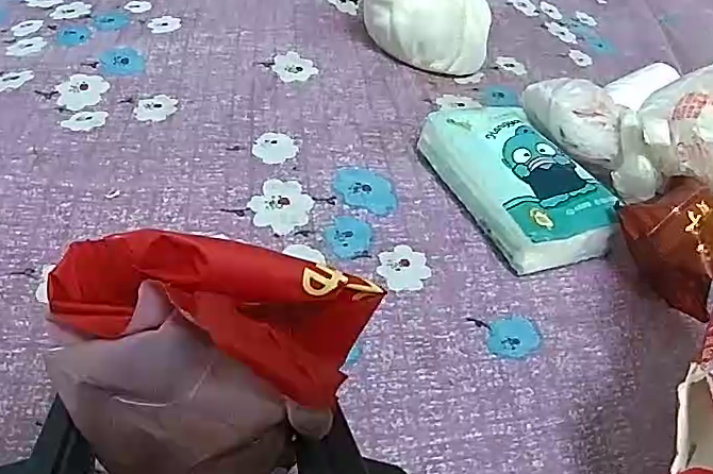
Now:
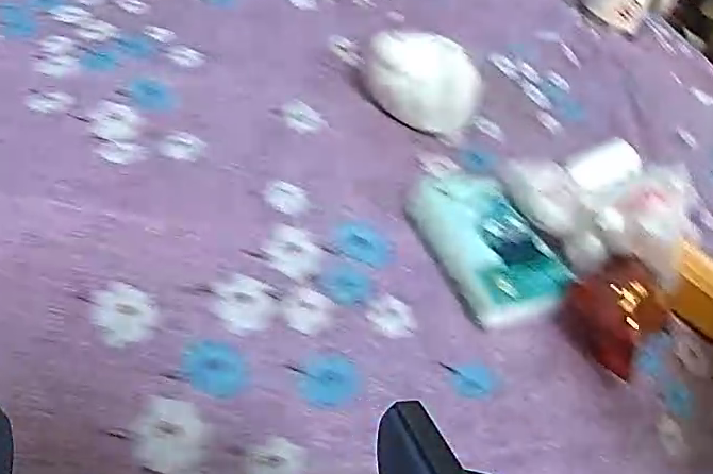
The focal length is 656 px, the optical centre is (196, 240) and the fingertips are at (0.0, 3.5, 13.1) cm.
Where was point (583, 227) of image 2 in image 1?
[629, 149]
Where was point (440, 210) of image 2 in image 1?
[456, 144]
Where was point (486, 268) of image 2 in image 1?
[516, 202]
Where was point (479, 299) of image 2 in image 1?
[510, 238]
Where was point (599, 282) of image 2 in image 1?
[656, 207]
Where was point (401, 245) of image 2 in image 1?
[413, 189]
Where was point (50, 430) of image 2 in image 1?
out of view
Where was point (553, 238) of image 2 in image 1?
[594, 164]
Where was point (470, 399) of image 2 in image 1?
[507, 358]
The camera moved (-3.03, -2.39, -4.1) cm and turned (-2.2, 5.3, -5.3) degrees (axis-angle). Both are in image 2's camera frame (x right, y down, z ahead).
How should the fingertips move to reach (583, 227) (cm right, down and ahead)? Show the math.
Match in image 1: (629, 149)
Lens distortion: too large to triangulate
Depth by eye ≈ 27.2 cm
Right of the camera ≈ 18.4 cm
Down from the camera ≈ -0.6 cm
Offset = (right, down, depth) − fingertips = (18.4, -0.6, 27.2) − (0.0, 3.5, 13.1) = (18.4, -4.1, 14.1) cm
If I closed now, would that point be between the fingertips? no
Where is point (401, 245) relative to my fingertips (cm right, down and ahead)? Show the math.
Match in image 1: (413, 189)
Lens distortion: small
Corrected for the turn = (413, 189) rotated by (2.2, -5.3, 5.3) degrees = (353, 182)
Parallax in y = 182 − 245 = -63 px
Pixels from centre = 182 − 240 = -58 px
Depth = (focal length × move down − pixels from centre × move ahead) ÷ parallax = (656 × (-2.39) − (-58) × (-4.1)) ÷ (-63) = (-1567.84 − 237.8) ÷ (-63) = -1805.64 ÷ (-63) = 28.7 cm
Right of the camera ≈ 9.3 cm
Down from the camera ≈ 0.2 cm
Offset = (right, down, depth) − fingertips = (9.3, 0.2, 28.7) − (0.0, 3.5, 13.1) = (9.3, -3.3, 15.6) cm
If I closed now, would that point be between the fingertips? no
